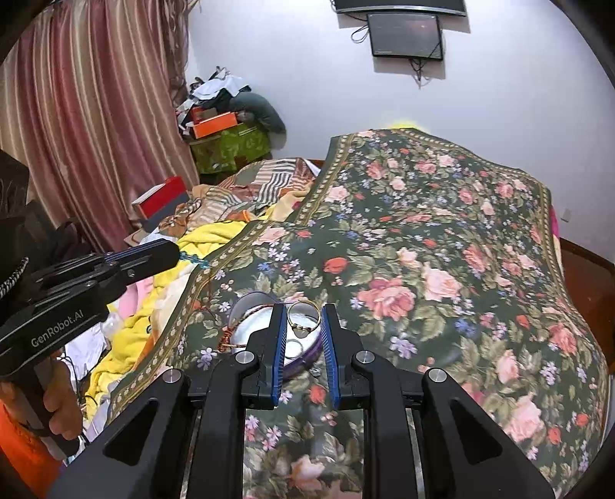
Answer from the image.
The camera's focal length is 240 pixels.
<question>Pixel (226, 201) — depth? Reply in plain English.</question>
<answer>That's 33.8 in.</answer>
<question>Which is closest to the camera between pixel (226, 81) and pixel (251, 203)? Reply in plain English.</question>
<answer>I'd say pixel (251, 203).</answer>
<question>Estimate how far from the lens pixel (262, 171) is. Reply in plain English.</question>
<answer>Close to 42.0 in.</answer>
